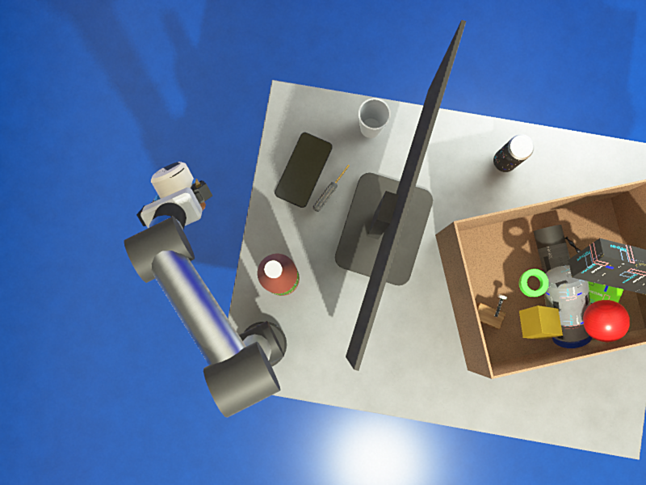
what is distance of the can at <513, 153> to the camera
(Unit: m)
Around 1.46m.
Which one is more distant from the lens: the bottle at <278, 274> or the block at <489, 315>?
The block.
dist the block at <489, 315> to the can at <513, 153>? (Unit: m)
Around 0.34m.
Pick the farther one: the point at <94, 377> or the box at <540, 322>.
The point at <94, 377>.
